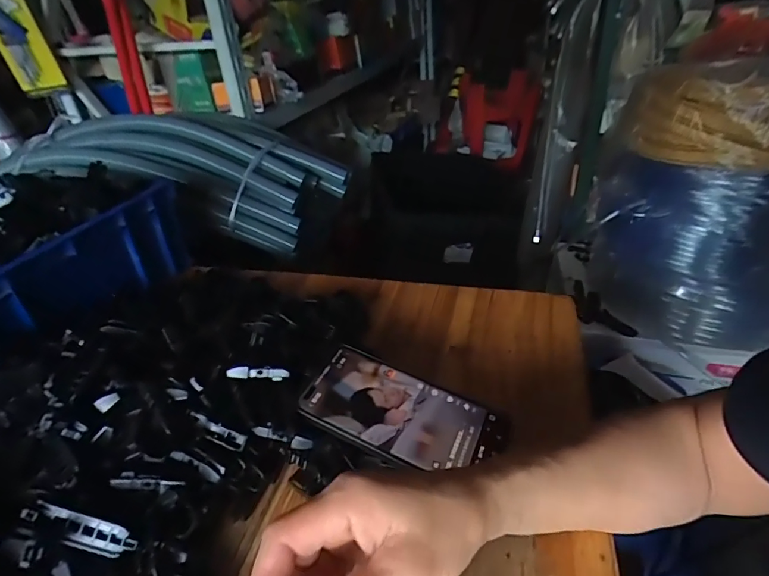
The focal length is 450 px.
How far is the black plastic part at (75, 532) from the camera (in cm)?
27.6
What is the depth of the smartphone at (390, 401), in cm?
36.0
